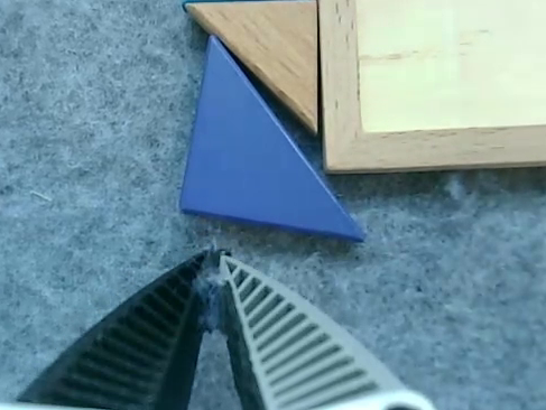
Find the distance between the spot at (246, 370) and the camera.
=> 0.092 meters.
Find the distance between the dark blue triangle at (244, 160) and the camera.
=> 0.124 meters.
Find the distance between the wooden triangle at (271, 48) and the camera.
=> 0.125 meters.
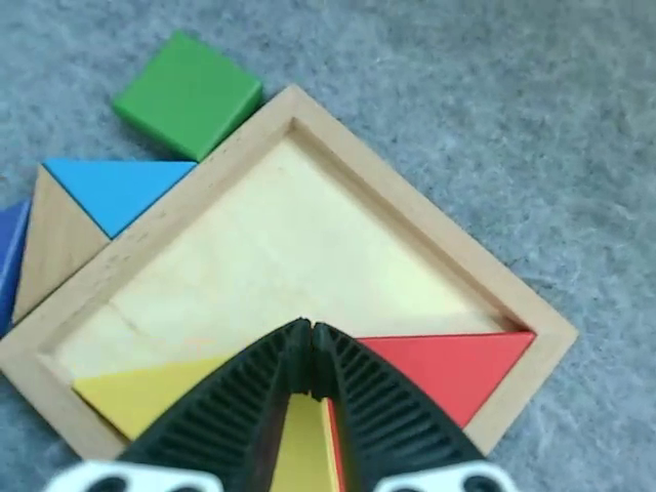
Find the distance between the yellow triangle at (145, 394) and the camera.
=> 0.124 meters.
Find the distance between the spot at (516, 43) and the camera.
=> 0.171 meters.
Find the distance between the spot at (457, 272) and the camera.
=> 0.143 meters.
